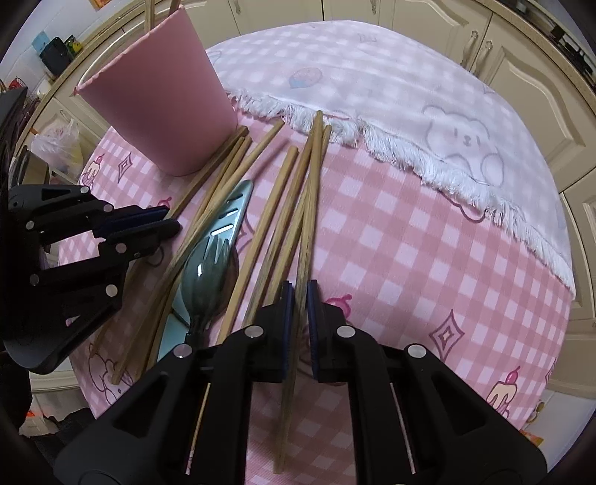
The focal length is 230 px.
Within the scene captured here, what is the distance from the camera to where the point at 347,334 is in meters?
0.075

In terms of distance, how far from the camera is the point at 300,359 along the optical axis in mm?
115

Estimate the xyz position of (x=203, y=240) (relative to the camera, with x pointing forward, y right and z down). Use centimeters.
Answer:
(13.6, -6.1, 0.7)

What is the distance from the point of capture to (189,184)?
6.10 inches

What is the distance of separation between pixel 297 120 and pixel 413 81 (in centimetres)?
11.8

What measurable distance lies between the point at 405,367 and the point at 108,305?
0.454ft

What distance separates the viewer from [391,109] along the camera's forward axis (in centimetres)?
15.1

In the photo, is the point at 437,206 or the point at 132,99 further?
the point at 437,206

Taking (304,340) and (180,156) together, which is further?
(180,156)

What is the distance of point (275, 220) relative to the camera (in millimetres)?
140

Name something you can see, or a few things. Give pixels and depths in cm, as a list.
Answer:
- white fringed bear cloth (409, 93): 15.4 cm

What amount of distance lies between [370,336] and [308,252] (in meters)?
0.065

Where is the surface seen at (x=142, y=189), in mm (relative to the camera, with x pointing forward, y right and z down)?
(164, -137, -35)

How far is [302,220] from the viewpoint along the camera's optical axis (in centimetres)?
13.8

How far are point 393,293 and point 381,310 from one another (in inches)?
0.46

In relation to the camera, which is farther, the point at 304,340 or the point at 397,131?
the point at 397,131

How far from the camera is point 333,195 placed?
140 mm

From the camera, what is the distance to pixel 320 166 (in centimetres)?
14.6
